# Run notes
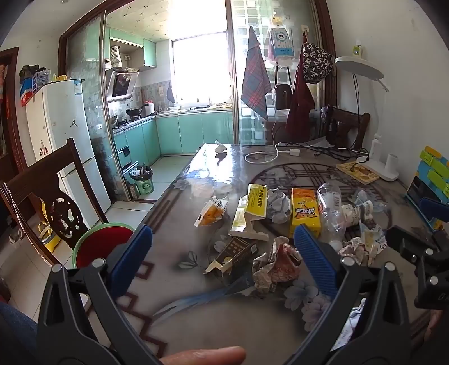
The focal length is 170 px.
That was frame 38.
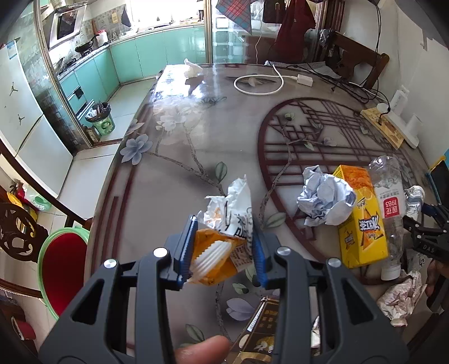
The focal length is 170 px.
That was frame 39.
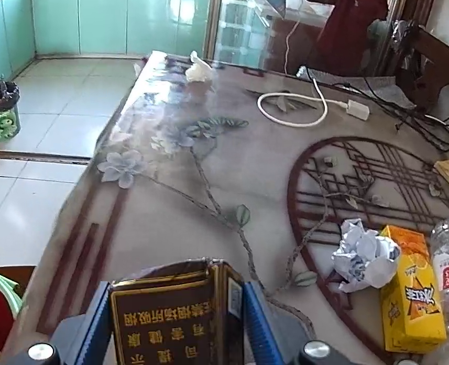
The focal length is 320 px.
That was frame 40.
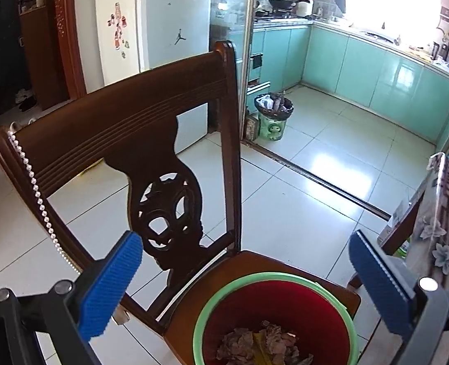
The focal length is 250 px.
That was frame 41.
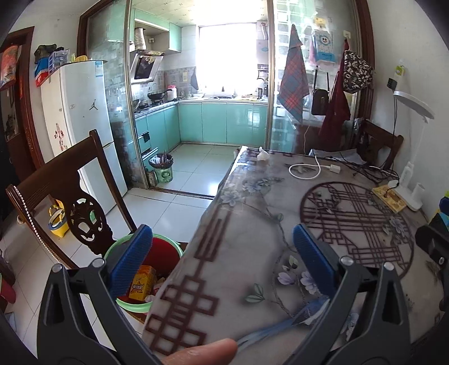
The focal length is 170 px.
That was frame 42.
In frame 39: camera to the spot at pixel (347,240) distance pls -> Approx. 155 mm
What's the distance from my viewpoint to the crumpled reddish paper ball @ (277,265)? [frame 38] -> Approx. 215 mm
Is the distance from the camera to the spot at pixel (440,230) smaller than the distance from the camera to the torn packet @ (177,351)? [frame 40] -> No
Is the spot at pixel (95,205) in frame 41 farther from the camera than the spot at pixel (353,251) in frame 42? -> Yes
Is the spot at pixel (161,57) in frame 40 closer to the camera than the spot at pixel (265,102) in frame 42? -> Yes
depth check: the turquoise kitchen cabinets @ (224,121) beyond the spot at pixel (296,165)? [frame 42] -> Yes
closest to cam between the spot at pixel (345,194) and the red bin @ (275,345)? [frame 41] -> The red bin @ (275,345)
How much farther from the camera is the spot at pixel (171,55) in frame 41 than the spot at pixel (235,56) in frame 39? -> 334 mm
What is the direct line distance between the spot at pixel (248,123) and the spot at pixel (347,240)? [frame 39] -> Approx. 241 mm
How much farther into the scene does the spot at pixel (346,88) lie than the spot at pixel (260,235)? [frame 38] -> Approx. 523 mm
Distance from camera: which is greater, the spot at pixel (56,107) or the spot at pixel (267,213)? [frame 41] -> The spot at pixel (56,107)
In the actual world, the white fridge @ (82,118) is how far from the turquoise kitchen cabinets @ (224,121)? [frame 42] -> Approx. 2097 mm
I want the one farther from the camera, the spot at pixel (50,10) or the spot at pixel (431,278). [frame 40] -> The spot at pixel (50,10)
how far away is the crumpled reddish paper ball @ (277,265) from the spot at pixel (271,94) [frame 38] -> Approx. 1174 mm
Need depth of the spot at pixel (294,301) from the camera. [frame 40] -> Approx. 277 mm
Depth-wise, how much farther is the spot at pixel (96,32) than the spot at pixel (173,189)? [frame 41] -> Approx. 849 mm
